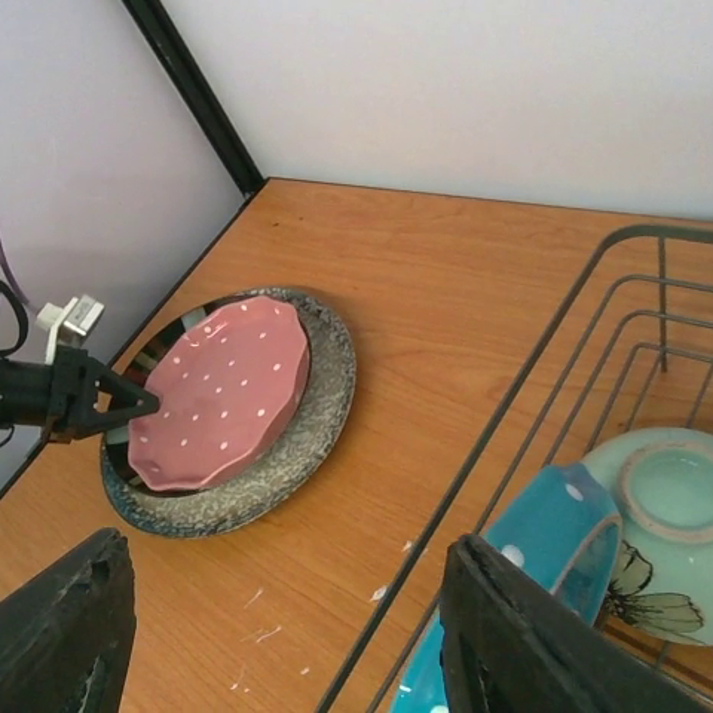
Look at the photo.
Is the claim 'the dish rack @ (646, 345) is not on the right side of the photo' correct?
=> No
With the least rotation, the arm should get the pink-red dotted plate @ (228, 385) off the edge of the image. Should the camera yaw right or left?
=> Right
